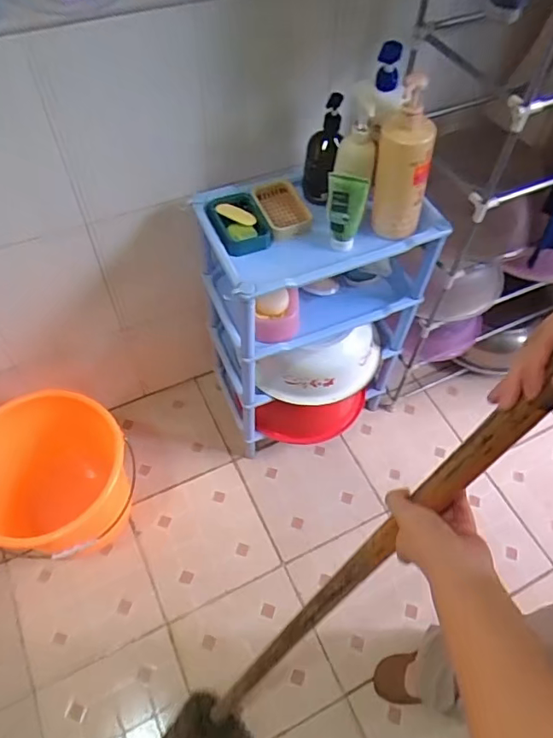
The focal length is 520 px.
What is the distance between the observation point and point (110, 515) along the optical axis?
111.8 centimetres

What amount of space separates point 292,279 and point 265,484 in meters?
0.67

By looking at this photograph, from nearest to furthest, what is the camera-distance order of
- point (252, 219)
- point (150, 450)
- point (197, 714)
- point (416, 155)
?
point (416, 155) → point (252, 219) → point (197, 714) → point (150, 450)

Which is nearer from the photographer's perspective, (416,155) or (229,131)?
(416,155)

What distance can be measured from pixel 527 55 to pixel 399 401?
33.53 inches

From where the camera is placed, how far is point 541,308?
1.43 metres

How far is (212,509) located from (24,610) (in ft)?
1.53

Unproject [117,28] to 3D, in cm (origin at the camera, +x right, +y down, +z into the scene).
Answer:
(-22.9, -48.8, 74.7)

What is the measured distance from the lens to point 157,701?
1.11 m

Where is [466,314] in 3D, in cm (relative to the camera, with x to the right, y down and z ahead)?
(43.0, -12.3, 118.0)

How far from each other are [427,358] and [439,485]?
0.90 m

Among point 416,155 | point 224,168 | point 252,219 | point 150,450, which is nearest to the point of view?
point 416,155

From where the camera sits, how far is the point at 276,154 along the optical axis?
1.13m

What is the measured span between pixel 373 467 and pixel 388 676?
0.48 meters

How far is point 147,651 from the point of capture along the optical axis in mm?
1142

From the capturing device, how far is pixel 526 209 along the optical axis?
964 millimetres

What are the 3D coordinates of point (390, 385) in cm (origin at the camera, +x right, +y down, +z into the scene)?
(31.8, 4.6, 145.2)

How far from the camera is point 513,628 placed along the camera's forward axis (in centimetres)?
35.6

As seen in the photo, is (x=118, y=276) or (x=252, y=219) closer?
(x=252, y=219)

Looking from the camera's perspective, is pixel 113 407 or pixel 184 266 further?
pixel 113 407

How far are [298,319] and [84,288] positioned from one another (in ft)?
1.47

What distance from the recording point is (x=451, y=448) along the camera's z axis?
56.20 inches

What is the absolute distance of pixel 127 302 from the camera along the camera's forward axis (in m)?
1.17
